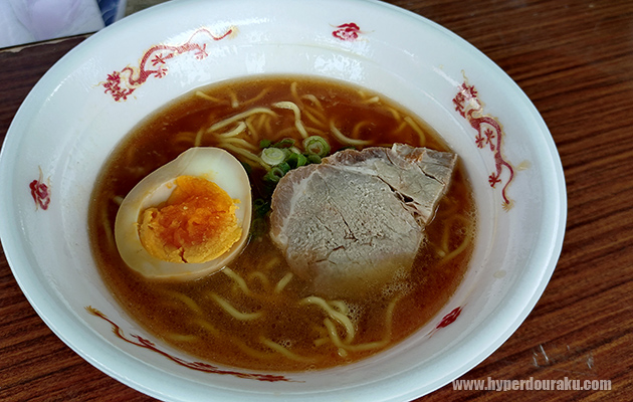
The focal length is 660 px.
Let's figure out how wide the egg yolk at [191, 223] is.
About 1.3 inches.

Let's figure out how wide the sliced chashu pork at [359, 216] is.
About 2.1 inches.

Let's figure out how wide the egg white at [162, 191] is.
About 1.8 inches.

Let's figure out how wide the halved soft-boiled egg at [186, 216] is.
About 1.8 inches.

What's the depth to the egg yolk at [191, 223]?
About 9.8 inches.

